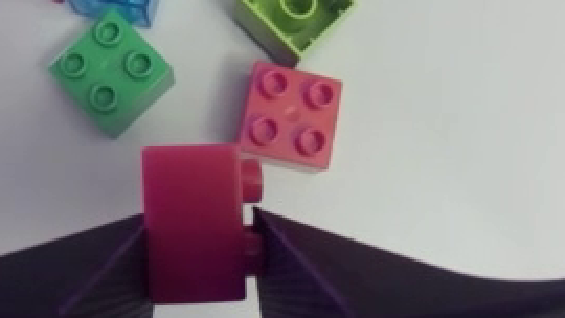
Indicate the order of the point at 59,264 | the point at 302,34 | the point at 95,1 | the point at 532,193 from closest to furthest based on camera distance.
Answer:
the point at 59,264, the point at 95,1, the point at 302,34, the point at 532,193

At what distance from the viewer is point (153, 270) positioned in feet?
0.30

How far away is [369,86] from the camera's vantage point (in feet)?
0.61

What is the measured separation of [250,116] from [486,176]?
0.11 meters

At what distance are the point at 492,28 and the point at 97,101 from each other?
174 millimetres

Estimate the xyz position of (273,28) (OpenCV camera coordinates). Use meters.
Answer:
(-0.003, -0.045, 0.159)

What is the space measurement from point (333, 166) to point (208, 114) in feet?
0.17

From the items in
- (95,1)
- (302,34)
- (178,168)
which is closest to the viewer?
(178,168)

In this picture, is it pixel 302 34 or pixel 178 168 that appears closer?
pixel 178 168

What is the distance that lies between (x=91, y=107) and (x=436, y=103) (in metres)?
0.14

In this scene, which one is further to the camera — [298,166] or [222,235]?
[298,166]

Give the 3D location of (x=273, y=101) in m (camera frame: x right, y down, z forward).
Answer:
(-0.003, -0.019, 0.159)

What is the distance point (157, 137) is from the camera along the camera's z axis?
0.17m

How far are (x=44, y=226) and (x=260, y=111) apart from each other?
0.293 ft

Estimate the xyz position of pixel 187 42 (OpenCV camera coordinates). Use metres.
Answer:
(-0.036, -0.044, 0.175)

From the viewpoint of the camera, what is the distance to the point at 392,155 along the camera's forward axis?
18.5cm

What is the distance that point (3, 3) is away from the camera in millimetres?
163

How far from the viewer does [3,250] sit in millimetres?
154

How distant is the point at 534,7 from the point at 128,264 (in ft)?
0.73

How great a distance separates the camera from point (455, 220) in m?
0.19

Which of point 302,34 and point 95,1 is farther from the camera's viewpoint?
point 302,34

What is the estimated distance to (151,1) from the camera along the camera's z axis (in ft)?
0.52

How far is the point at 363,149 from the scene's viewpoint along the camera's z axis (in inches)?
7.19
